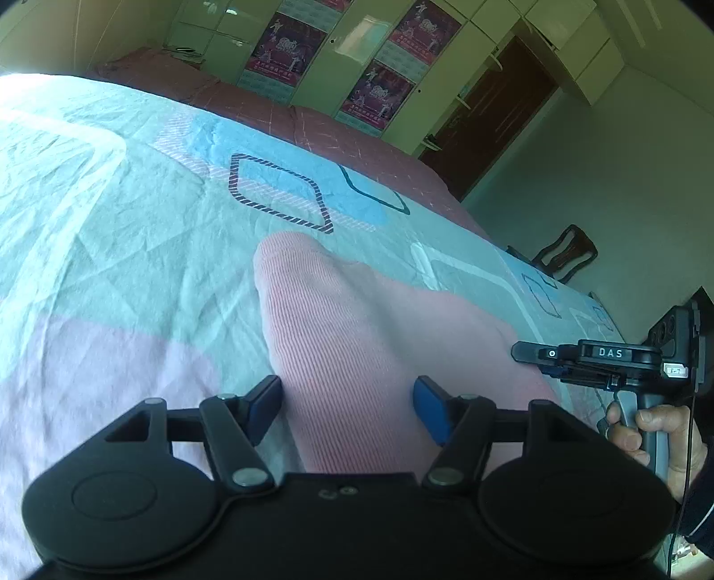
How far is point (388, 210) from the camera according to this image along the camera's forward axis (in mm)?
419

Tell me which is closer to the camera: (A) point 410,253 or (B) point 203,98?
(A) point 410,253

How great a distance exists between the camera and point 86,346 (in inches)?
4.51

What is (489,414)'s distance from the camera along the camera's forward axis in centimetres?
8.9

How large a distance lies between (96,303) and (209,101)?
4.516ft

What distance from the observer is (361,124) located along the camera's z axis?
7.240 feet

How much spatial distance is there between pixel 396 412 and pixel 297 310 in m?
0.07

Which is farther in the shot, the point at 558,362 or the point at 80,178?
the point at 558,362

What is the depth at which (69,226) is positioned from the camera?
140 millimetres

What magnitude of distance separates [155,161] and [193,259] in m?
0.12

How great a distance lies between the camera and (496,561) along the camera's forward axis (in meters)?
0.04

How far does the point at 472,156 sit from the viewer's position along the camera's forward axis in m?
3.10

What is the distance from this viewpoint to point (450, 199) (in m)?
1.64

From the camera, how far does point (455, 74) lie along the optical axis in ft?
6.47

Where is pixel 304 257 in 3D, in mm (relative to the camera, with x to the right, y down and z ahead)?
(-27, -28, 196)

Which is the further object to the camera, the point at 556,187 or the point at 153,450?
the point at 556,187

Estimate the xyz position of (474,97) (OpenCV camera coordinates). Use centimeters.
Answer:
(117.9, -195.8, 255.3)

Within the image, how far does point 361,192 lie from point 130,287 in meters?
0.33

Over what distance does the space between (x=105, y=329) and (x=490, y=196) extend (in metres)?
3.76

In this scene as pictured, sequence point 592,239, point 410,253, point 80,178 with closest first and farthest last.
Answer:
1. point 80,178
2. point 410,253
3. point 592,239

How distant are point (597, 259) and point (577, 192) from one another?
677 millimetres

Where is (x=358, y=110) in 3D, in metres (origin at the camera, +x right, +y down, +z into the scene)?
(0.063, -1.402, 2.115)

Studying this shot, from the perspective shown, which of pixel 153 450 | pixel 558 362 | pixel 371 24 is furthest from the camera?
pixel 371 24
